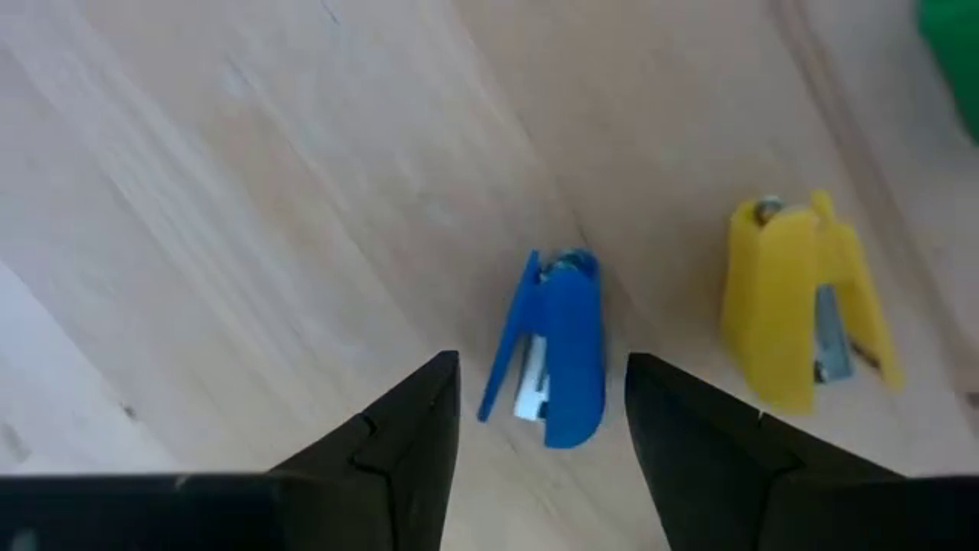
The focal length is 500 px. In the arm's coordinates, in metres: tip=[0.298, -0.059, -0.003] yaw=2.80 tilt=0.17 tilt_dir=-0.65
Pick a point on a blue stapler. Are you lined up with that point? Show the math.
Blue stapler: pixel (556, 306)
Going straight down, the gripper lands at: (539, 367)
Error right in the image ≈ 0.003 m
Error up in the image ≈ 0.017 m
Image right, in the arm's axes = (cos(yaw), sin(yaw)) = (cos(2.80), sin(2.80)) = (-0.942, 0.335)
Image up, in the arm's axes = (-sin(yaw), cos(yaw)) = (-0.335, -0.942)
Move = error right × image right + error up × image up = 0.003 × (-0.942, 0.335) + 0.017 × (-0.335, -0.942) = (-0.009, -0.015) m
New position = tip + move = (0.298, -0.059) + (-0.009, -0.015) = (0.289, -0.074) m
Length of the move = √((-0.009)² + (-0.015)²) = 0.017 m
Lined up (within 0.02 m)? 0.017 < 0.02, so yes
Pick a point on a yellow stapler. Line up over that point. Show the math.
Yellow stapler: pixel (803, 316)
Going straight down, the gripper lands at: (539, 367)
Error right in the image ≈ 0.046 m
Error up in the image ≈ 0.019 m
Image right, in the arm's axes = (cos(yaw), sin(yaw)) = (cos(2.80), sin(2.80)) = (-0.942, 0.335)
Image up, in the arm's axes = (-sin(yaw), cos(yaw)) = (-0.335, -0.942)
Move = error right × image right + error up × image up = 0.046 × (-0.942, 0.335) + 0.019 × (-0.335, -0.942) = (-0.050, -0.002) m
New position = tip + move = (0.298, -0.059) + (-0.050, -0.002) = (0.248, -0.061) m
Length of the move = √((-0.050)² + (-0.002)²) = 0.050 m
Lined up to begin with (within 0.02 m)? 0.050 ≥ 0.02, so no
